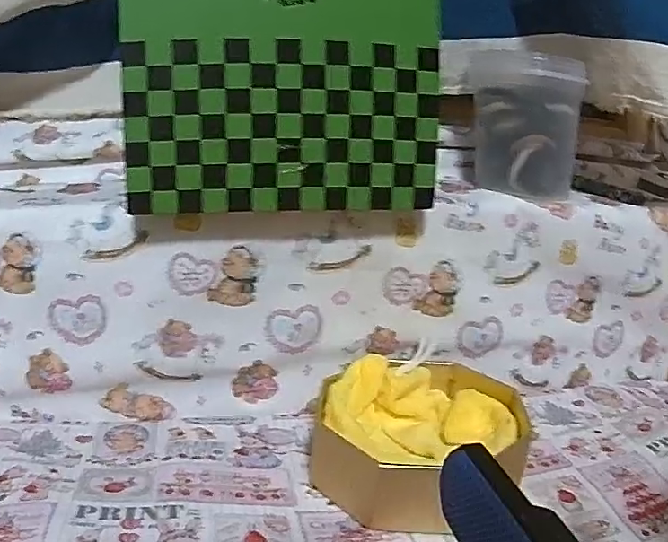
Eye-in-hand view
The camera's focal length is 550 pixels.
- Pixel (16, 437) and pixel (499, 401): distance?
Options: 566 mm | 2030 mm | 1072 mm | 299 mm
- 299 mm
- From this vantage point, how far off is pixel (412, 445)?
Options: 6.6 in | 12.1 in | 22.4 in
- 12.1 in
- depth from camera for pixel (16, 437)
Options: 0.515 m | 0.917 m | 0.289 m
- 0.289 m
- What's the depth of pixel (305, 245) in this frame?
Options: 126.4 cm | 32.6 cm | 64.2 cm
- 32.6 cm
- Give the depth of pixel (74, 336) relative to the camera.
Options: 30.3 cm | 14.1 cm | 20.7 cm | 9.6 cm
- 30.3 cm
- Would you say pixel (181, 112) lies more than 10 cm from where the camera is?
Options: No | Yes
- Yes
